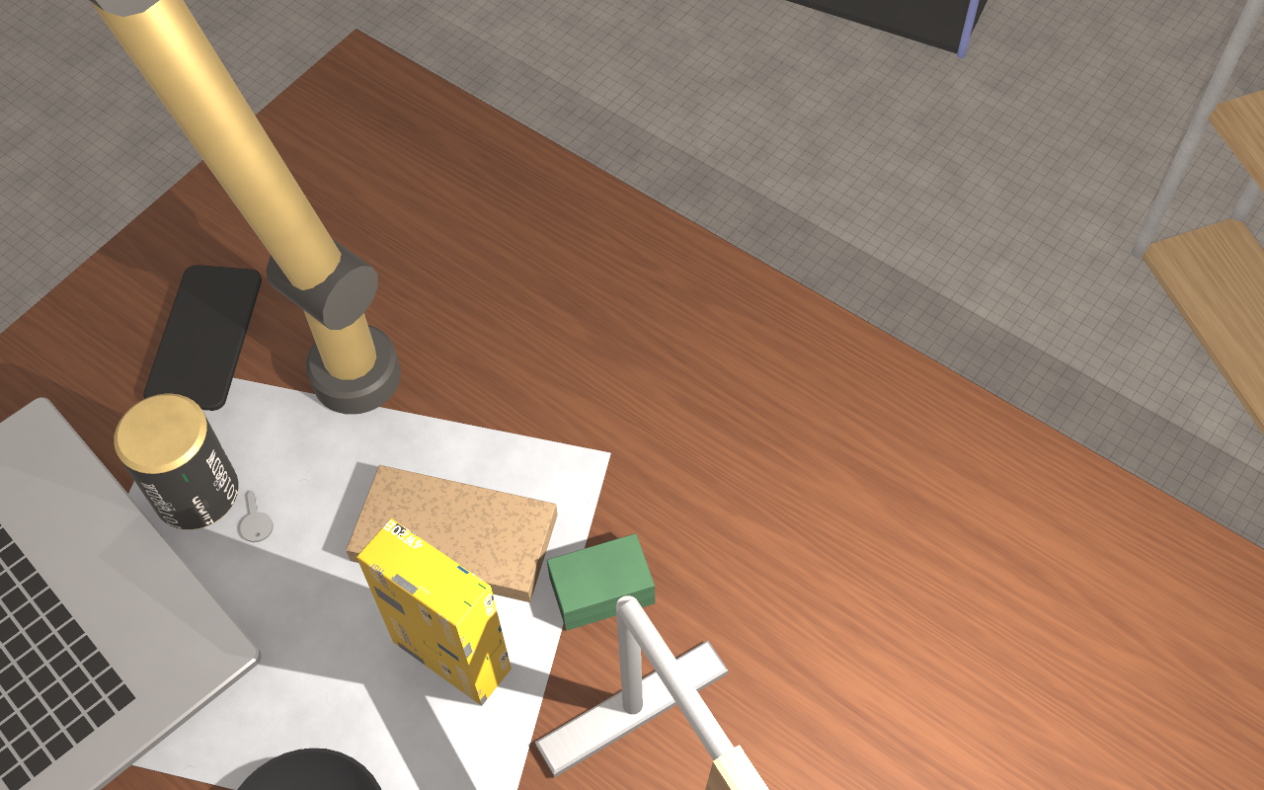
For this image, determine the depth of the block near (599, 581).
~1.147 meters
Between point (25, 682) and point (172, 709), how far is it?
~0.123 meters
What's the distance to the can near (177, 461) from the camera position?
~1.130 meters
Is the phone near (204, 335) more remote from the camera than the box near (436, 610)? Write 1 for yes and 0 for no.
1
Point (907, 238) and point (172, 709): which is further from the camera?
point (907, 238)
What's the depth to point (25, 682)?
~1.138 meters
Find the real distance, not the image one, between the phone near (204, 335) and the box near (436, 610).
~0.457 meters
